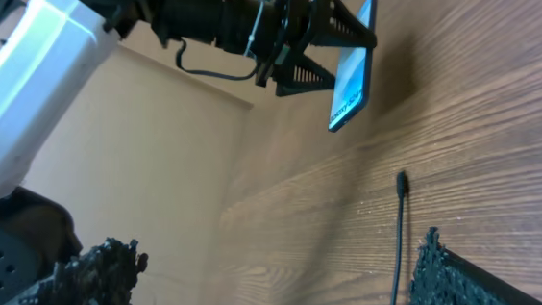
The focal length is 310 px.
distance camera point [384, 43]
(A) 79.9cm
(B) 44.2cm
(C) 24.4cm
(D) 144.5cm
B
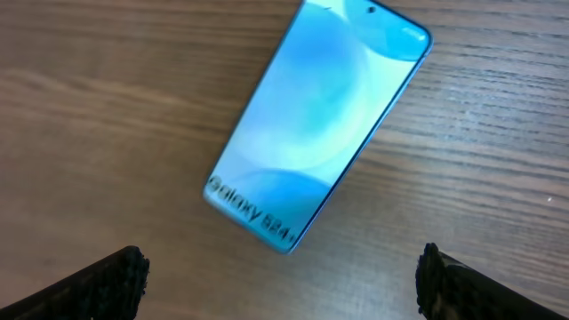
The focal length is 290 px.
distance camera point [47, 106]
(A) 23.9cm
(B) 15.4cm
A
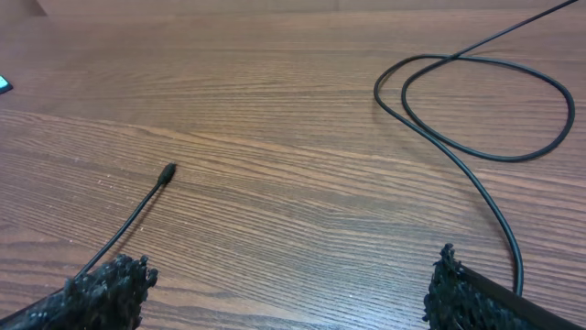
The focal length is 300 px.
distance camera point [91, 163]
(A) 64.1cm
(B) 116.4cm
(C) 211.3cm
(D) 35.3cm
D
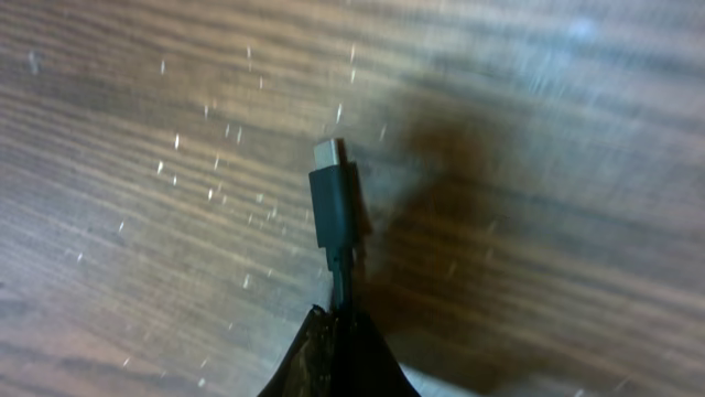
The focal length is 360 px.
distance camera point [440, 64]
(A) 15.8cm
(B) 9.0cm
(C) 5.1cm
B
